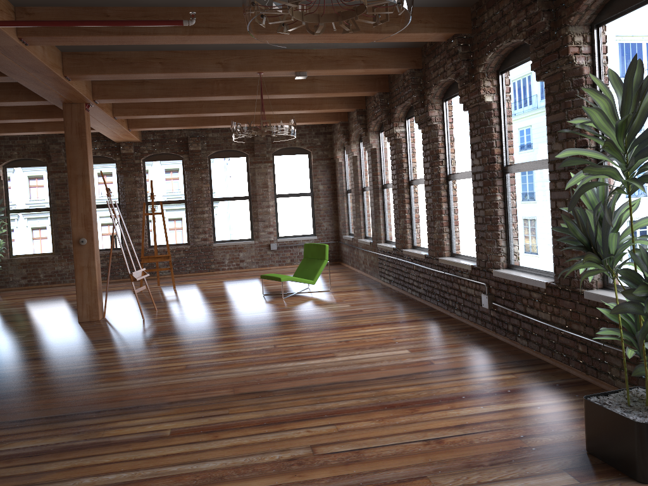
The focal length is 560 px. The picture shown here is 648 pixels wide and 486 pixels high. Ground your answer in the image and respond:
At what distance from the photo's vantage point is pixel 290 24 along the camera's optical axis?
9.49 feet

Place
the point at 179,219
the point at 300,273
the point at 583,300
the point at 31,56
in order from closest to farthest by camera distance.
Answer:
the point at 583,300, the point at 31,56, the point at 300,273, the point at 179,219

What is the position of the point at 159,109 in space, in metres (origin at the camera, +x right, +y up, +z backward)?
(-2.78, 1.81, -9.47)

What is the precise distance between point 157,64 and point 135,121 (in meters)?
4.50

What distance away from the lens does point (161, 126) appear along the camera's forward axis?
10882 millimetres

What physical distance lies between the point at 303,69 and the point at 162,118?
4893 millimetres

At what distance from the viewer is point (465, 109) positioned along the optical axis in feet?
20.1

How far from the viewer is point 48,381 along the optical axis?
5.12 metres

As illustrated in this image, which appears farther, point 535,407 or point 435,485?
point 535,407

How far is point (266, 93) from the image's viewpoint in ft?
27.3

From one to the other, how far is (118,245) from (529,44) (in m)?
10.5

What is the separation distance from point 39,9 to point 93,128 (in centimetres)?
539

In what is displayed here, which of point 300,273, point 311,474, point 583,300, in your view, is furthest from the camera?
point 300,273

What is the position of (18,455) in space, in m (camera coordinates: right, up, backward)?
(-1.93, -1.51, -3.55)

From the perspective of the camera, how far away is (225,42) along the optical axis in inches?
218

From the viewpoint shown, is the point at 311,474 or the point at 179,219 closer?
the point at 311,474

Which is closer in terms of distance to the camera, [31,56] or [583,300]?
[583,300]

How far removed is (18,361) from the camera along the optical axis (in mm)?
5947

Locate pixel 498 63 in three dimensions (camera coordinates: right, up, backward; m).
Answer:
(1.74, 1.53, -5.59)

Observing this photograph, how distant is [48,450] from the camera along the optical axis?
3589 mm

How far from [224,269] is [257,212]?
1.53 m

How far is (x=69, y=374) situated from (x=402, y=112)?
567cm

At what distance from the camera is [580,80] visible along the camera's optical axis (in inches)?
168
